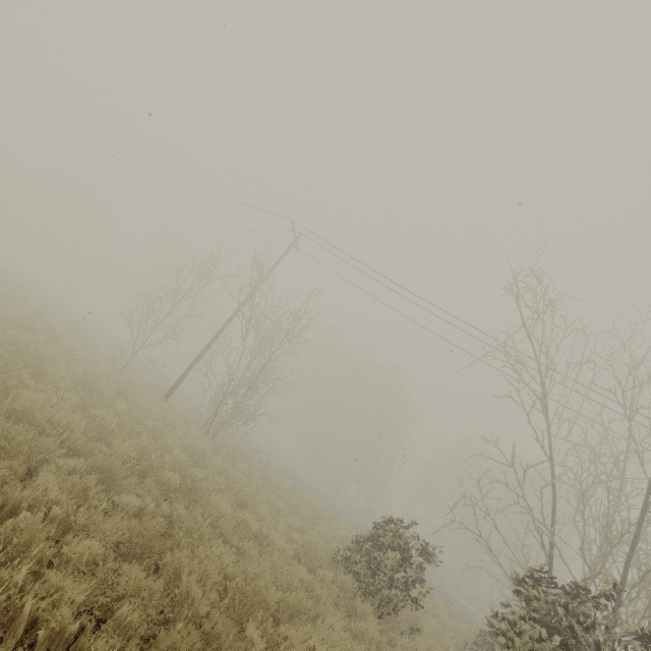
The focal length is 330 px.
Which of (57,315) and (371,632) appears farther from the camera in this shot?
(57,315)

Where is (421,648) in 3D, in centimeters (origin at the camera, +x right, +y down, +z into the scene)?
(222, 745, 751)

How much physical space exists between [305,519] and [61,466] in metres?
9.64

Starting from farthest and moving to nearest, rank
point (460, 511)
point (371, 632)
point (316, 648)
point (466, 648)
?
point (460, 511) > point (466, 648) > point (371, 632) > point (316, 648)

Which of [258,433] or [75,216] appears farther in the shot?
[75,216]

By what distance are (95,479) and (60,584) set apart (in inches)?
75.7

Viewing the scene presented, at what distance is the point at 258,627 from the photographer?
16.0 ft

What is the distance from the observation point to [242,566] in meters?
6.17

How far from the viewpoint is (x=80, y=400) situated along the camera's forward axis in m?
9.05

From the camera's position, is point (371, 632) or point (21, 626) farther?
point (371, 632)

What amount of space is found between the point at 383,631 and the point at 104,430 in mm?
8487

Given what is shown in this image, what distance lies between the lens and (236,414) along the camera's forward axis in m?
14.7

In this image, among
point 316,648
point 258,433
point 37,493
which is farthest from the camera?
point 258,433

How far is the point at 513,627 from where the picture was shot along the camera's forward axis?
544cm

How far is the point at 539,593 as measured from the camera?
6.30m
